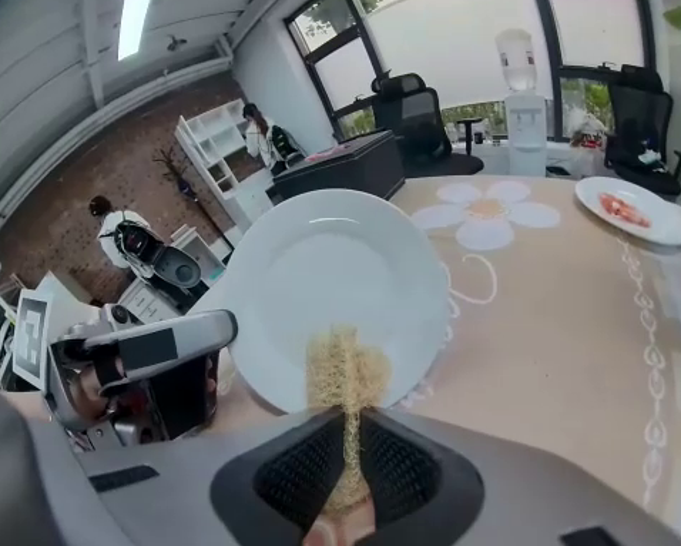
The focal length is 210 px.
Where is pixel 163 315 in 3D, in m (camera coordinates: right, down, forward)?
(-2.030, 0.423, 2.055)

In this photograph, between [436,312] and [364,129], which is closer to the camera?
[436,312]

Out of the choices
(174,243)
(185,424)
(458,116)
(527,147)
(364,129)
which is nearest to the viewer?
(185,424)

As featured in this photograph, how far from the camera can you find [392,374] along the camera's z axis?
11.9cm

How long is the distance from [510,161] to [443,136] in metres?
0.57

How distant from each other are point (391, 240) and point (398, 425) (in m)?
0.10

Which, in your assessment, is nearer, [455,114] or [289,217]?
[289,217]

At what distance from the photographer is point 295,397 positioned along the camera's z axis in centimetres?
13.1

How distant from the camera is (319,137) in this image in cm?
276.9

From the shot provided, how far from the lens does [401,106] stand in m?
1.51

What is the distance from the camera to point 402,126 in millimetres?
1570

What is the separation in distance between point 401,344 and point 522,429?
0.09 m

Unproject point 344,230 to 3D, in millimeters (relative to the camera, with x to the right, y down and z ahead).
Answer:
(2, -29, 144)

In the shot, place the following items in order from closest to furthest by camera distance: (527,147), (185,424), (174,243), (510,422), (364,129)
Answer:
(510,422) → (185,424) → (527,147) → (174,243) → (364,129)

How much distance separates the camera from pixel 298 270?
0.482 ft

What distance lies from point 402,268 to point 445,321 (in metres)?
0.04

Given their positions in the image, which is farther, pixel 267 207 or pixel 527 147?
pixel 267 207

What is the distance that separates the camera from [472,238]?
0.20m

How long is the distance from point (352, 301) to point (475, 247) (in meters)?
0.14

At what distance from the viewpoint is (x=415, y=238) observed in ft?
0.41

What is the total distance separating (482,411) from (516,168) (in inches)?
80.86

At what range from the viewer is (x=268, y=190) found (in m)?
2.84

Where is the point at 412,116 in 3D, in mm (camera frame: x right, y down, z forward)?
(547, -1267, 1503)
